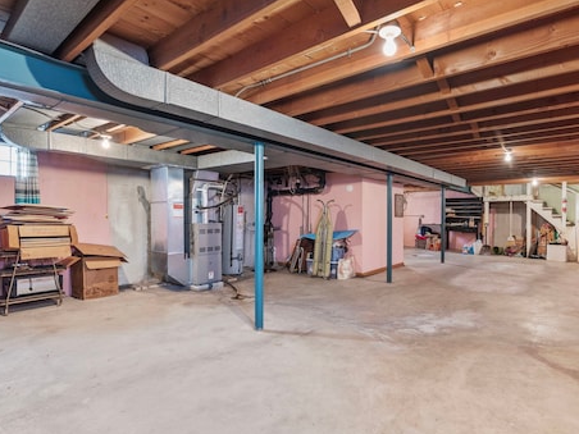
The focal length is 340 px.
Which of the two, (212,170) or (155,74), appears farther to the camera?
(212,170)

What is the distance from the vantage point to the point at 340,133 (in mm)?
4473

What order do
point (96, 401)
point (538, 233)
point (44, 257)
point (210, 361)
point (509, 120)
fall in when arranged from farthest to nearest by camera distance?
point (538, 233)
point (44, 257)
point (509, 120)
point (210, 361)
point (96, 401)

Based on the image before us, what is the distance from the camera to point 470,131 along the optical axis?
4012 mm

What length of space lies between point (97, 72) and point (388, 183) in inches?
204

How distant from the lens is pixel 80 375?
9.54 feet

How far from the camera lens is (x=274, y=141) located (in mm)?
3987

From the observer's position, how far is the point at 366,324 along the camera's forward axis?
3843 mm

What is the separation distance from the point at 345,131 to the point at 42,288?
15.7ft

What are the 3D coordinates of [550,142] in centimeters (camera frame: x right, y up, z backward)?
(412, 117, -475)

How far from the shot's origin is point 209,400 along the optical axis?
240 cm

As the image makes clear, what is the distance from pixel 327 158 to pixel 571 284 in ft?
17.2

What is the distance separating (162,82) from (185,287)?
4418 mm

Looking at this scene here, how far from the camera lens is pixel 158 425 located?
7.07ft

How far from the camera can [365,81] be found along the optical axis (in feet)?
9.66

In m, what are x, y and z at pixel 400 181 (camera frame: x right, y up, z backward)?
(2.71, 0.87, -7.77)

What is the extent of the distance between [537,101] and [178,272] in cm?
595

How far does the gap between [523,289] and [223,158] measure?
572 centimetres

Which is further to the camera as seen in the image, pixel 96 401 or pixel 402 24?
pixel 96 401

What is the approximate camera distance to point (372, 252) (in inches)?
284

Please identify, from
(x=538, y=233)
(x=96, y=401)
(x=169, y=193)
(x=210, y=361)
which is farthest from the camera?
(x=538, y=233)

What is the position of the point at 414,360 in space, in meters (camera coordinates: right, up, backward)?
(1.11, -1.25, -2.83)

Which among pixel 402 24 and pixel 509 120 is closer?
pixel 402 24
